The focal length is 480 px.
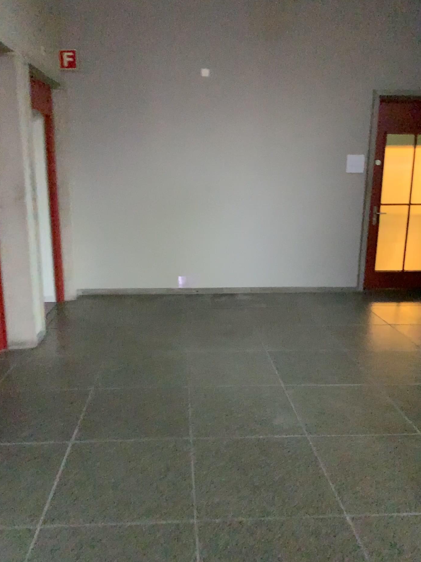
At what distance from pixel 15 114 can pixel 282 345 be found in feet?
9.64

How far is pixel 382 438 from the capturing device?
2.81m

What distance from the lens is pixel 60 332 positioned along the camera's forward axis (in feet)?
14.8

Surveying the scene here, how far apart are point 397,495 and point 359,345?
80.1 inches

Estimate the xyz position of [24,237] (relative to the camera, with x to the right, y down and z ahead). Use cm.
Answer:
(-157, -37, 403)

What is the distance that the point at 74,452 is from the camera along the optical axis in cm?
265

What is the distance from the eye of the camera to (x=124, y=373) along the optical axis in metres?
3.66

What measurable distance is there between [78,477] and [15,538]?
444 millimetres

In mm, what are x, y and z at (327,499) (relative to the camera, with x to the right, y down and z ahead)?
(557, 1037, 2296)

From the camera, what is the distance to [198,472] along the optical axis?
2481mm

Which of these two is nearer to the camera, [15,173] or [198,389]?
[198,389]

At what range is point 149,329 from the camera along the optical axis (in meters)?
4.62

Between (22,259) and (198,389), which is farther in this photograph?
(22,259)

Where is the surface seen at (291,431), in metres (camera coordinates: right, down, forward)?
(0.48, 0.90, 2.88)

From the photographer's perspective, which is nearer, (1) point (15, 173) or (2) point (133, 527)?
(2) point (133, 527)

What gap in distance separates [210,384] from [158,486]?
1180mm

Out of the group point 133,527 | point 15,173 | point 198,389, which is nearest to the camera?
point 133,527

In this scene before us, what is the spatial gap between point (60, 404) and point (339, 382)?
1.97 m

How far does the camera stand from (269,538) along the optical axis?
2066mm

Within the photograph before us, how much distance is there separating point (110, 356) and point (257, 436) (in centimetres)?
161

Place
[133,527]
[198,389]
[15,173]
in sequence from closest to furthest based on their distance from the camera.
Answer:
[133,527] → [198,389] → [15,173]

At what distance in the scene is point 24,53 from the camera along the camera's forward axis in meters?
4.07

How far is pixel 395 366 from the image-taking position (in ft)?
12.6
